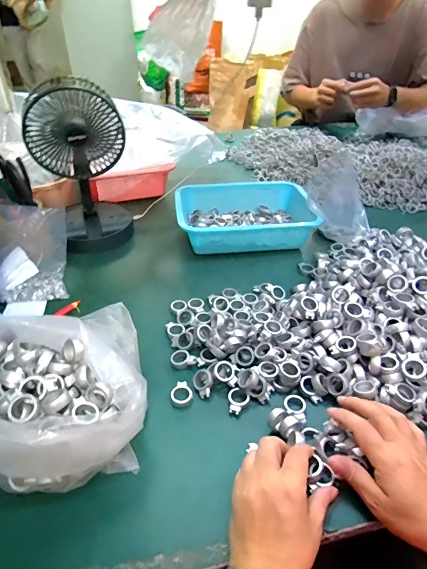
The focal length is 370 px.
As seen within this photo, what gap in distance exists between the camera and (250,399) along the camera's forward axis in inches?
17.82

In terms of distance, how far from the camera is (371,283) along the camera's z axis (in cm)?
52.6

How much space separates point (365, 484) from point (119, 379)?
0.258 m

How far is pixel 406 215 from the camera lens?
818 millimetres

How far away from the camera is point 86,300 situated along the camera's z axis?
591 millimetres

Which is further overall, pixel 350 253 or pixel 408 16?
pixel 408 16

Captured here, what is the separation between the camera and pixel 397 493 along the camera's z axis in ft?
1.066

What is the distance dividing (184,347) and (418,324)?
29.8 centimetres

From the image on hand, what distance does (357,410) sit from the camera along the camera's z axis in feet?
1.282

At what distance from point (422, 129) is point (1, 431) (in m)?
1.332

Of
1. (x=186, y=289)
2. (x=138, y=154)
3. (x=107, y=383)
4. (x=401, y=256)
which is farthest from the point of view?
(x=138, y=154)

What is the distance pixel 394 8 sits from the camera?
1.132m

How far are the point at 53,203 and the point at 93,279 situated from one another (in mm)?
228

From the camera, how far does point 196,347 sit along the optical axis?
515 millimetres

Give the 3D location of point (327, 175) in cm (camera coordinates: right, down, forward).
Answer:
(27.1, -25.9, 88.9)

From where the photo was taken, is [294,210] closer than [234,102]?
Yes

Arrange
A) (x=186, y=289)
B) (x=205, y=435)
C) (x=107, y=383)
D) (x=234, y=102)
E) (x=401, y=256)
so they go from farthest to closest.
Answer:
1. (x=234, y=102)
2. (x=186, y=289)
3. (x=401, y=256)
4. (x=205, y=435)
5. (x=107, y=383)

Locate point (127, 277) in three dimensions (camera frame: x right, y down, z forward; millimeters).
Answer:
(-153, -13, 663)

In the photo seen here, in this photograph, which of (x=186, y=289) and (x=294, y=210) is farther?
(x=294, y=210)

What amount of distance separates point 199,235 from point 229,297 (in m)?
0.136

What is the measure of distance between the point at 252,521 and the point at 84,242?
0.548m

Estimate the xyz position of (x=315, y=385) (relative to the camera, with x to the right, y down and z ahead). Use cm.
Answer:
(12.4, 12.2, 45.2)

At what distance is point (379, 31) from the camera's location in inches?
46.67
